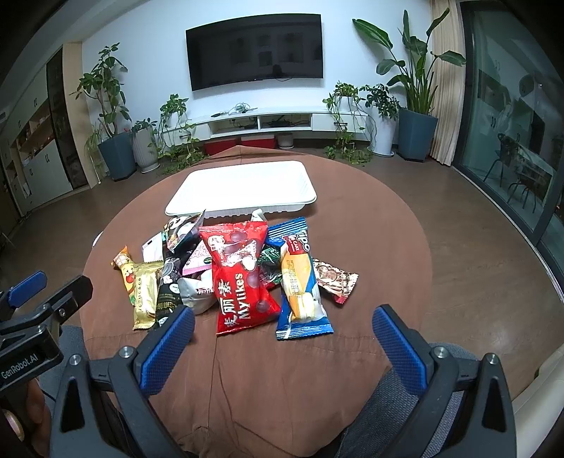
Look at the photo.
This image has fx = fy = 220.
empty white tray (x, y) = (x=243, y=189)
depth reading for the spot at (x=169, y=161) (millimeters) = 2033
Distance (the spot at (x=323, y=414), the spot at (x=151, y=358)) (millimeters) = 174
